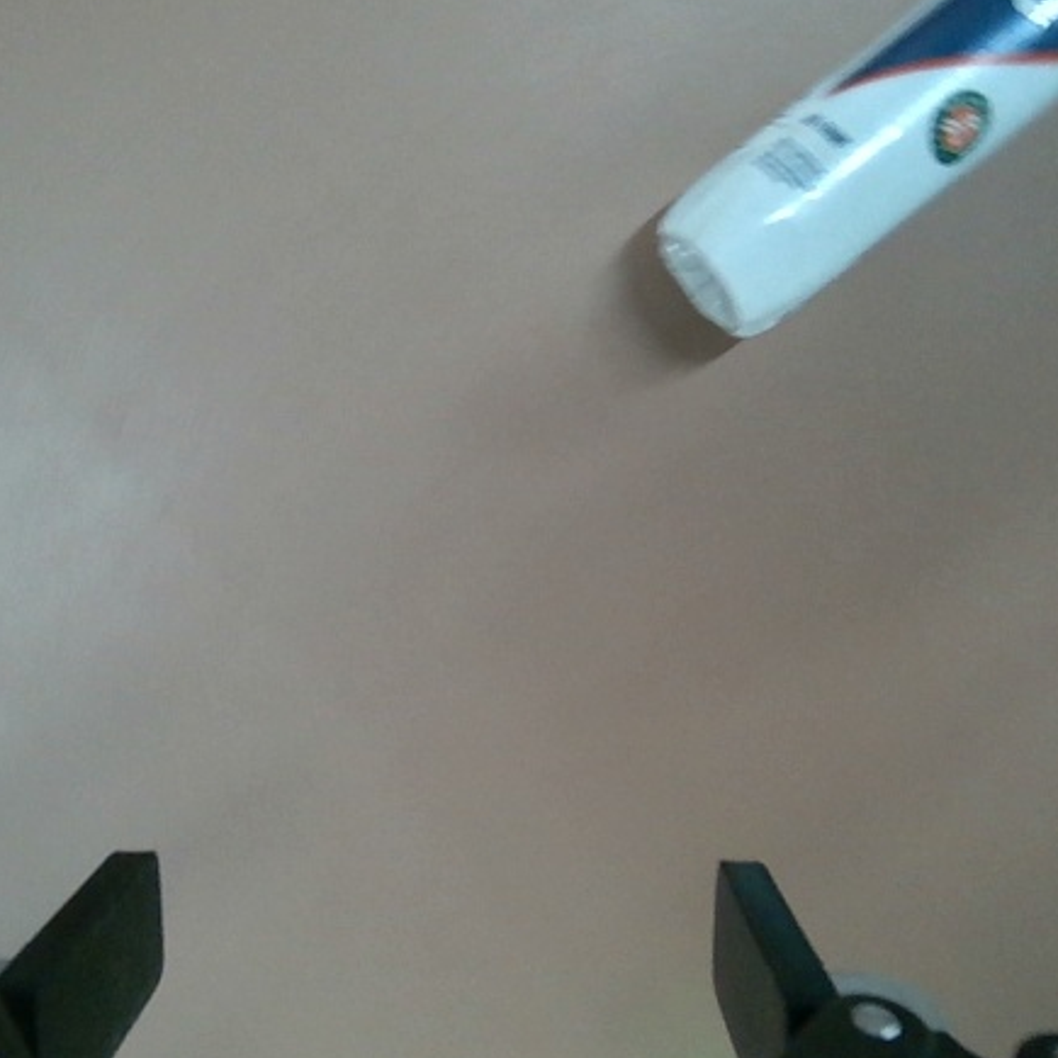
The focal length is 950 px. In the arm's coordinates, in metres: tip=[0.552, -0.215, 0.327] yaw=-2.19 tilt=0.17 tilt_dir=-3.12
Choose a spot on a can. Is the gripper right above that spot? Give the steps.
Can: pixel (995, 47)
Where the gripper would land: (411, 534)
Offset right in the image ≈ 0.251 m
Offset up in the image ≈ 0.211 m
Image right, in the arm's axes = (cos(yaw), sin(yaw)) = (cos(-2.19), sin(-2.19)) = (-0.580, -0.814)
Image up, in the arm's axes = (-sin(yaw), cos(yaw)) = (0.814, -0.580)
Move = offset right · image right + offset up · image up = 0.251 · (-0.580, -0.814) + 0.211 · (0.814, -0.580) = (0.026, -0.327) m
Goal = tip + move = (0.552, -0.215) + (0.026, -0.327) = (0.578, -0.542) m
Length of the move = √(0.026² + (-0.327)²) = 0.328 m
Lined up (within 0.02 m)? 0.328 ≥ 0.02, so no
